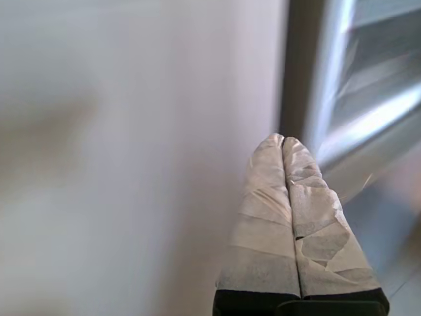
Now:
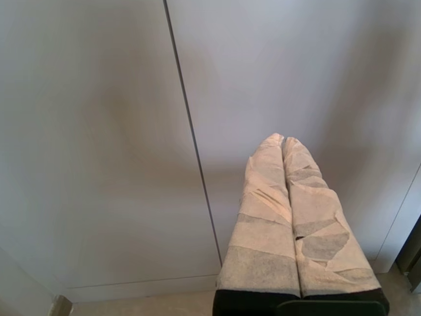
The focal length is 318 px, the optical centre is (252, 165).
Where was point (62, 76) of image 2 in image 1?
out of view
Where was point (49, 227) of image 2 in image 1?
out of view
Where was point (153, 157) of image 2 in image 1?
out of view
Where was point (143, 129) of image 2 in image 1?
out of view
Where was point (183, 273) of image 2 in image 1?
out of view
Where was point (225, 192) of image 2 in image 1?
out of view
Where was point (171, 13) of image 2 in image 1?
out of view
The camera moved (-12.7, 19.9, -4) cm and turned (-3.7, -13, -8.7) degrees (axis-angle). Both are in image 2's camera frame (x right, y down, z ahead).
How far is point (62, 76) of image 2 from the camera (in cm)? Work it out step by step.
Match in image 1: out of view, so can't triangulate
Estimated depth ≈ 41.7 cm
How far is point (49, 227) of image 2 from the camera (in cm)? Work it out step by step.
Match in image 1: out of view, so can't triangulate
Estimated depth ≈ 63.8 cm
